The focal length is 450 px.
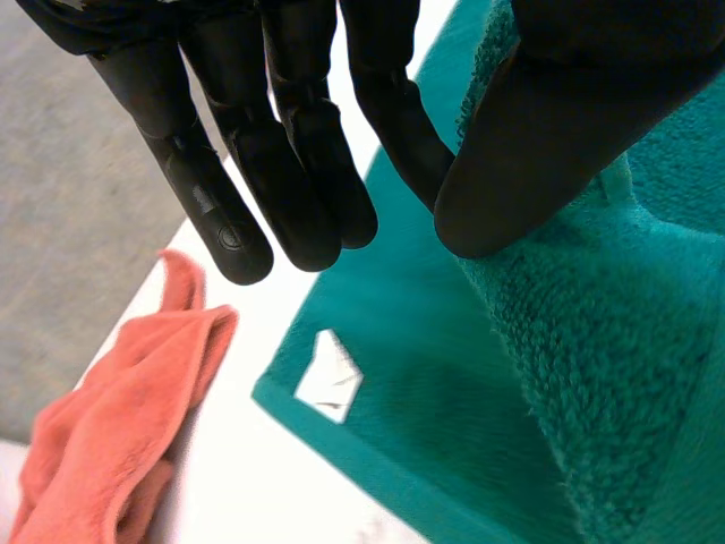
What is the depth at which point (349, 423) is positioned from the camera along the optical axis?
23.2cm

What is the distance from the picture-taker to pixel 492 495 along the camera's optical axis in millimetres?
166

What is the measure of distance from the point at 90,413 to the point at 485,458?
29.5 cm

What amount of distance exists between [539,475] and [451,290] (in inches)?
3.90

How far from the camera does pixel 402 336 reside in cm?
23.9

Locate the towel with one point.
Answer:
(590, 341)

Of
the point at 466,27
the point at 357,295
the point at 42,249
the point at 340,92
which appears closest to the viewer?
the point at 357,295

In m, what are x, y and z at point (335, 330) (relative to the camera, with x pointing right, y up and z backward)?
(-0.017, -0.034, -0.280)

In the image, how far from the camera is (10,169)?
21.39 inches

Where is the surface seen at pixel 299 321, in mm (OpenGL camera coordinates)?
(-45, -32, -312)

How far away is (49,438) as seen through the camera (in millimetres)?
392

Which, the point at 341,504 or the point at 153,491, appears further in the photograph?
the point at 153,491

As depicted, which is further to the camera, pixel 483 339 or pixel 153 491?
pixel 153 491

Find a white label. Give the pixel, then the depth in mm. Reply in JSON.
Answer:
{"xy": [331, 375], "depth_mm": 261}

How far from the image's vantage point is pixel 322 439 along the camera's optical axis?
24.0 cm

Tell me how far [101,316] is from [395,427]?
0.579m

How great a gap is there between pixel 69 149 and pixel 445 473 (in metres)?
0.622

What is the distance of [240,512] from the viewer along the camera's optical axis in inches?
10.07

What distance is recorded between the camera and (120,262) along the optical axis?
63.5 cm
